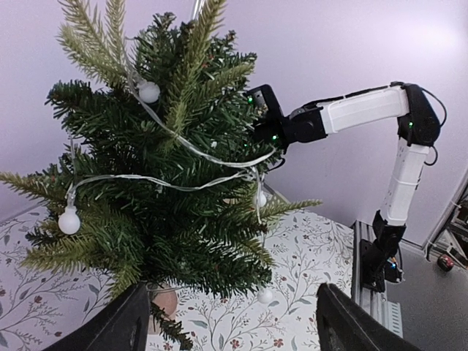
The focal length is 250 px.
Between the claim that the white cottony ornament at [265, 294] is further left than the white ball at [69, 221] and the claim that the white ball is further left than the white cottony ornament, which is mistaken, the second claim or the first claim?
the first claim
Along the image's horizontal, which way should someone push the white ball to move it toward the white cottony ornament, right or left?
right
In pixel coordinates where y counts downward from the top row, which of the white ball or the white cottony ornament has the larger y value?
the white cottony ornament
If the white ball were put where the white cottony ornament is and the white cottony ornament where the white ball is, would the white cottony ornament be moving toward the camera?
yes
